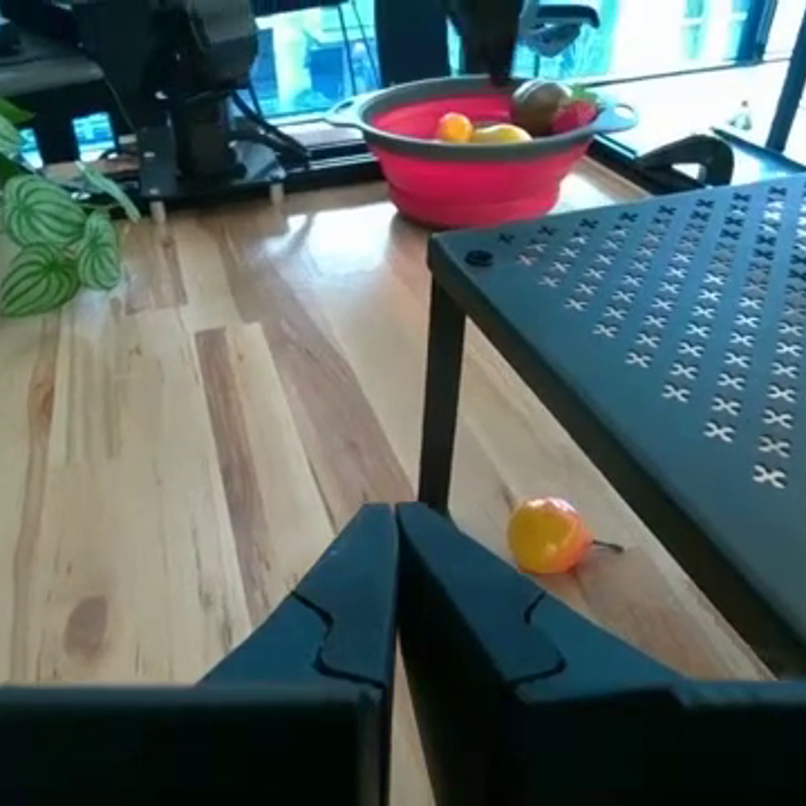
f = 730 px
If the photo is trimmed a little at a time from the top, which of the orange fruit at (551, 540) or the brown kiwi gets cut off first? The brown kiwi
Which way should the orange fruit at (551, 540) slide to reach the nearer side edge of the photo, right or left? Right
In a left-right mirrored copy of this photo, which side shows the orange fruit at (551, 540), left or right? Left
Were the two exactly the same model, which would appear bigger in this gripper's view, the brown kiwi or the orange fruit at (551, 540)? The orange fruit
If pixel size alone were used to judge real size, would that method underestimate or overestimate the orange fruit at (551, 540) relative to the brown kiwi? Overestimate
